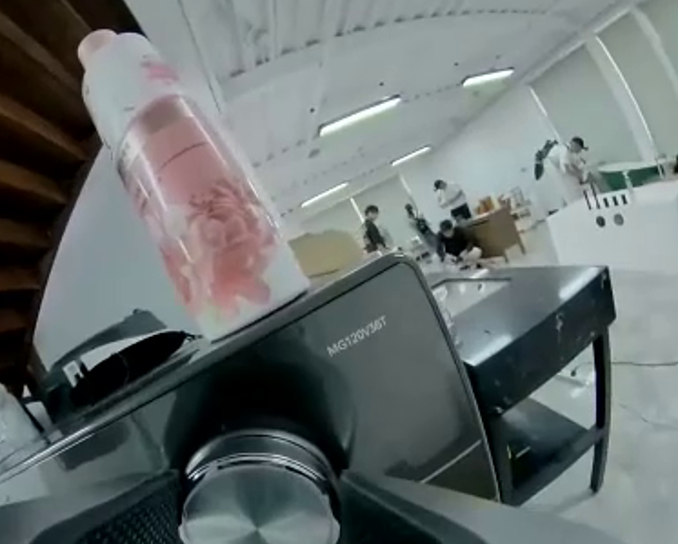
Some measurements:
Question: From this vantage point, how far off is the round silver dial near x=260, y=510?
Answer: roughly 0.064 m

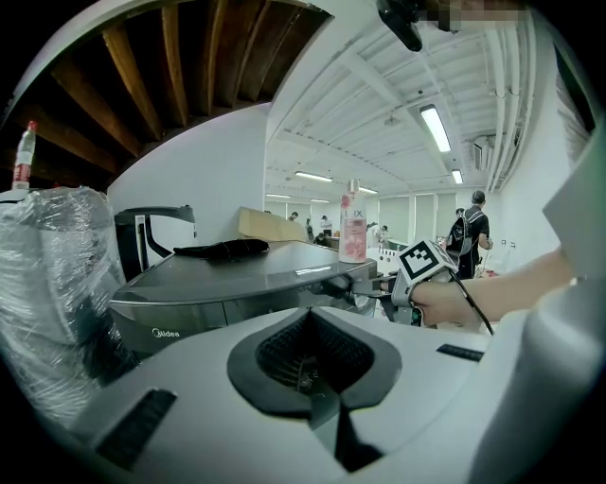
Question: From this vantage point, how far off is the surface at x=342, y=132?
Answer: roughly 2.154 m

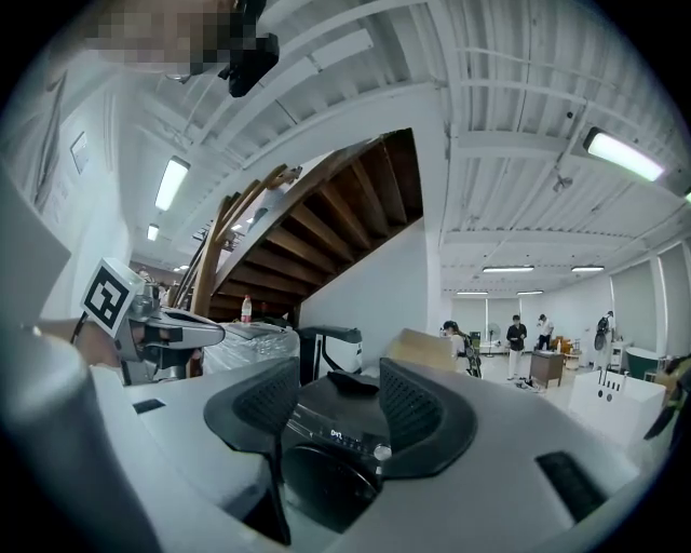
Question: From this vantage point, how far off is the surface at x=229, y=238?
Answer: roughly 1.458 m

